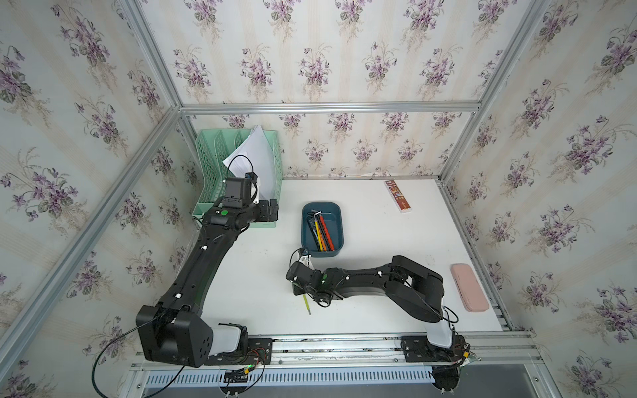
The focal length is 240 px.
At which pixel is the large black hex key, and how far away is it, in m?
(311, 220), 1.064 m
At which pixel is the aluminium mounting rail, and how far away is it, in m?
(291, 350), 0.759 m
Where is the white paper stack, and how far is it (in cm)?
(255, 154), 94.9 cm
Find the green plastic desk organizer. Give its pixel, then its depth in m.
(214, 146), 0.999 m
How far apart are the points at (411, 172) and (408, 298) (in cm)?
92.3
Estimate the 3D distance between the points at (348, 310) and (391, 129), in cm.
77.3
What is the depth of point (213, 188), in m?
1.154
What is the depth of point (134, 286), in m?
0.750
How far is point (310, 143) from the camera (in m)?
1.129
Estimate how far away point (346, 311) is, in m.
0.829
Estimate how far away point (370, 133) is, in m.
1.092
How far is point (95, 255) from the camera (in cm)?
62.3
